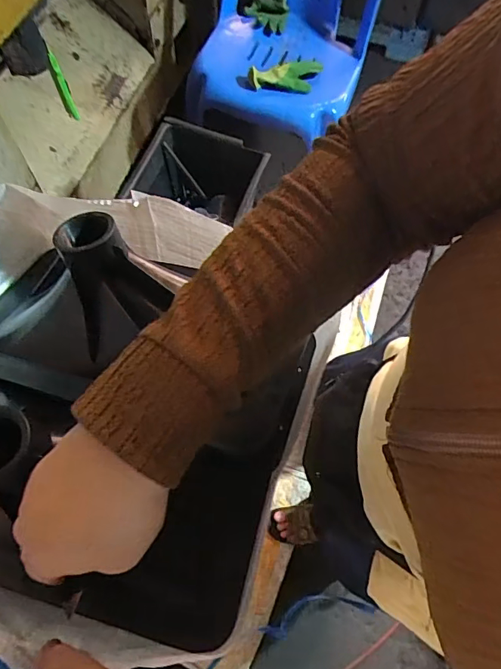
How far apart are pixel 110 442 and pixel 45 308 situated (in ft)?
0.716

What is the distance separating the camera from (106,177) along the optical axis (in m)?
1.344

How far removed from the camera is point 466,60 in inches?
7.84

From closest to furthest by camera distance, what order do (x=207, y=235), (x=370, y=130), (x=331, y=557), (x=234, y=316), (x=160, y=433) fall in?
1. (x=160, y=433)
2. (x=234, y=316)
3. (x=370, y=130)
4. (x=207, y=235)
5. (x=331, y=557)

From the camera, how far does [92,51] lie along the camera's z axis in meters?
1.272

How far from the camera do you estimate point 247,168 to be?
39.02 inches

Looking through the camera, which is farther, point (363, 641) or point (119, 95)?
point (119, 95)

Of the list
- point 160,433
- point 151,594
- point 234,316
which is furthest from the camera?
point 151,594

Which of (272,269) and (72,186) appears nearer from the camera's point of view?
(272,269)

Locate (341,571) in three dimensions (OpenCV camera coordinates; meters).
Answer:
(0.228, 0.595, 1.164)

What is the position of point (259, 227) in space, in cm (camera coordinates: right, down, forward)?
(0.5, -5.7, 24.7)

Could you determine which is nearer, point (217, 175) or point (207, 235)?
point (207, 235)

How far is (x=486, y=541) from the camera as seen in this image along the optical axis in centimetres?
18.1

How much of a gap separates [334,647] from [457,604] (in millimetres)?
1078

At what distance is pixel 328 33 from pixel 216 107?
44.4 cm

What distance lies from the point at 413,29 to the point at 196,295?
2.196 meters

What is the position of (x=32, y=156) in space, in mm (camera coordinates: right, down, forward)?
(-540, -441, 1148)

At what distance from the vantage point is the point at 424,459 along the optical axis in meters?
0.212

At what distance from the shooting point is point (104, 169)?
1330 millimetres

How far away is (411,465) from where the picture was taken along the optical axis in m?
0.220

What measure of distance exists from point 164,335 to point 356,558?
3.789 feet

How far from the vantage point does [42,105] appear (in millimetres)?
1172

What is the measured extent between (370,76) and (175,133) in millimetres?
1319
